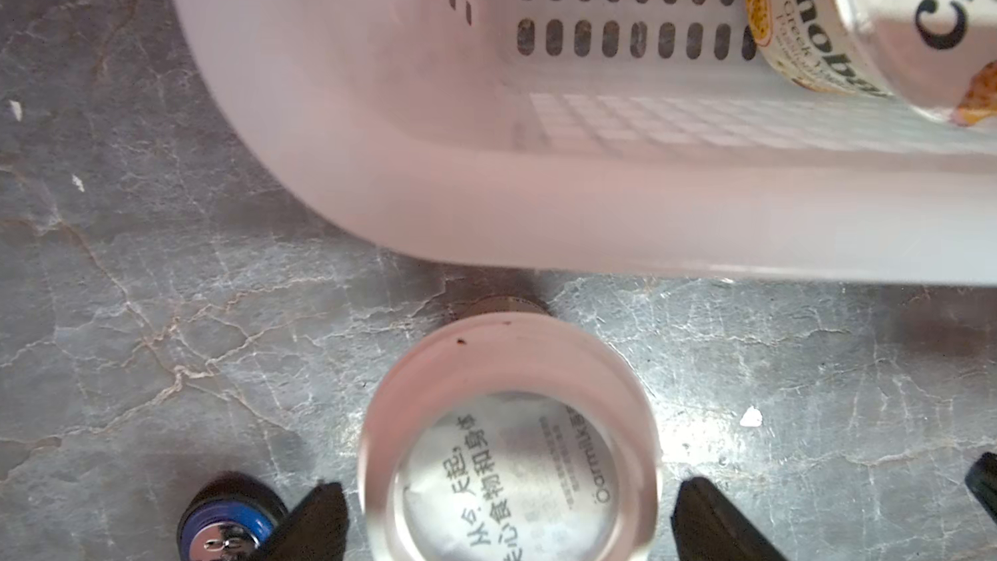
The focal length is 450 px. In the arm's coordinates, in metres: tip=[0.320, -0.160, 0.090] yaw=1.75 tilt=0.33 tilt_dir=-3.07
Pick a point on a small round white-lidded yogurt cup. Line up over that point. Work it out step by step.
Small round white-lidded yogurt cup: at (509, 463)
Spot straight below the gripper: (511, 488)
Offset right in the image ≈ 0.000 m
Offset up in the image ≈ 0.006 m
Image right, in the arm's axes = (cos(yaw), sin(yaw)) = (cos(1.75), sin(1.75)) = (-0.178, 0.984)
Image up, in the arm's axes = (-sin(yaw), cos(yaw)) = (-0.984, -0.178)
Move = offset right × image right + offset up × image up = 0.000 × (-0.178, 0.984) + 0.006 × (-0.984, -0.178) = (-0.006, -0.001) m
Goal = tip + move = (0.320, -0.160) + (-0.006, -0.001) = (0.314, -0.161) m
Length of the move = √((-0.006)² + (-0.001)²) = 0.006 m
Lined up before moving (within 0.02 m)? 0.006 < 0.02, so yes
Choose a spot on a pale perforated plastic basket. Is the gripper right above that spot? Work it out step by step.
Pale perforated plastic basket: at (540, 58)
Spot straight below the gripper: (511, 488)
Offset right in the image ≈ 0.012 m
Offset up in the image ≈ 0.101 m
Image right, in the arm's axes = (cos(yaw), sin(yaw)) = (cos(1.75), sin(1.75)) = (-0.178, 0.984)
Image up, in the arm's axes = (-sin(yaw), cos(yaw)) = (-0.984, -0.178)
Move = offset right × image right + offset up × image up = 0.012 × (-0.178, 0.984) + 0.101 × (-0.984, -0.178) = (-0.102, -0.006) m
Goal = tip + move = (0.320, -0.160) + (-0.102, -0.006) = (0.218, -0.166) m
Length of the move = √((-0.102)² + (-0.006)²) = 0.102 m
Lined up (within 0.02 m)? 0.102 ≥ 0.02, so no
